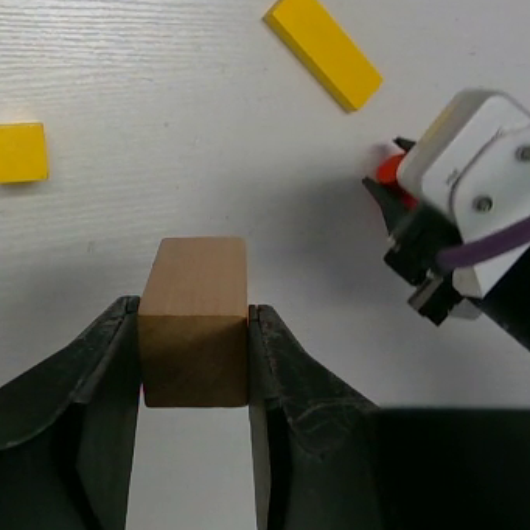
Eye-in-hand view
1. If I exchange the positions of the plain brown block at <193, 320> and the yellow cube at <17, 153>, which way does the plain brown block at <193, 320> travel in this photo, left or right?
Left
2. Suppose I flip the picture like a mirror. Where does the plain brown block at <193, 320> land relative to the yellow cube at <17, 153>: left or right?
Left
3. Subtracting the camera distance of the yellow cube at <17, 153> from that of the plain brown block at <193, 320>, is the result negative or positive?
Negative
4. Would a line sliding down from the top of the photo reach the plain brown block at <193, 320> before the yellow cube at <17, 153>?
No
